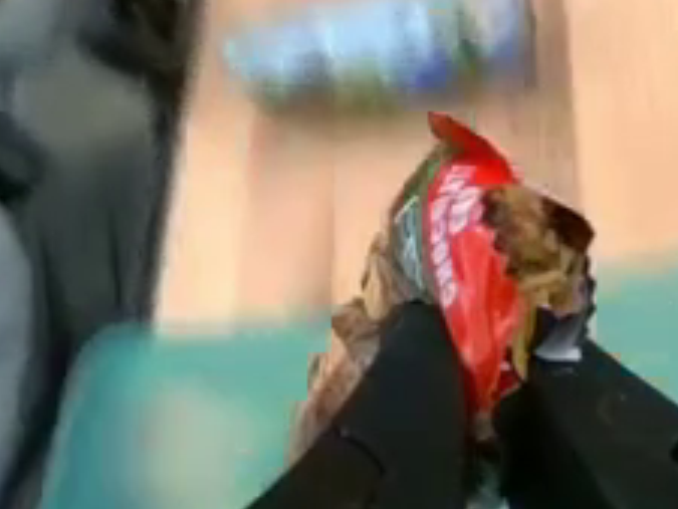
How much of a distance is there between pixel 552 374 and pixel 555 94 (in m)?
0.230

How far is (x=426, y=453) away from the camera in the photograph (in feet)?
0.233

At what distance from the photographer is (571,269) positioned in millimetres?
99

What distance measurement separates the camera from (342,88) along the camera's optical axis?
1.201 feet

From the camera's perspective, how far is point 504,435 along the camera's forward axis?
9.1cm

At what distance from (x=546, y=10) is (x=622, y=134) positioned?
0.061 m

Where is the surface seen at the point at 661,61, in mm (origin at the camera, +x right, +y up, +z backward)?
(96, 57, -282)

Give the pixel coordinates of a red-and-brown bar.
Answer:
(471, 269)

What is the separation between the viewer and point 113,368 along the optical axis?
0.293 m

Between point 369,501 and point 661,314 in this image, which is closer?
point 369,501

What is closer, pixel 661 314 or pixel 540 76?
pixel 661 314

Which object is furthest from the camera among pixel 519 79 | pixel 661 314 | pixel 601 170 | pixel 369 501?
pixel 519 79

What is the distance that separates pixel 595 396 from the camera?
81 mm

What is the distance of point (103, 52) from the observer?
42.2cm

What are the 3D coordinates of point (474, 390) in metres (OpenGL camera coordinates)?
(0.012, -0.012, -0.088)

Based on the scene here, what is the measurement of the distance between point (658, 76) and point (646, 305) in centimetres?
7.1

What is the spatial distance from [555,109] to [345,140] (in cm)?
8.7

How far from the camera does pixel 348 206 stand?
34.1cm
